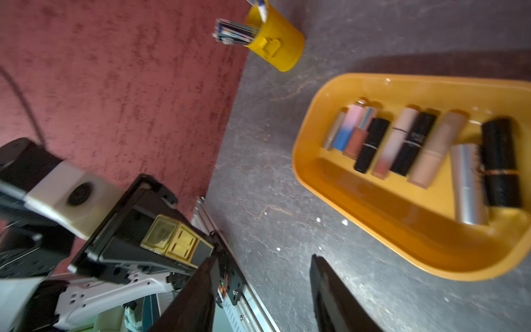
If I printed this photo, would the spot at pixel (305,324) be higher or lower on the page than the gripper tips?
lower
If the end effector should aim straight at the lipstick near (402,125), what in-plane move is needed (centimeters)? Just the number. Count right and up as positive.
[18.1, 2.0]
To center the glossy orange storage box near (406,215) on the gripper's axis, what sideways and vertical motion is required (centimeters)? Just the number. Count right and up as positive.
[18.3, -7.4]
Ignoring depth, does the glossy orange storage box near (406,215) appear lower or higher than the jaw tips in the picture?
higher
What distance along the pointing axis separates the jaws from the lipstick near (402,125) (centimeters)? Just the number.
17.4
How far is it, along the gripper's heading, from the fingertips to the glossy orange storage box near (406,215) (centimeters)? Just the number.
12.3
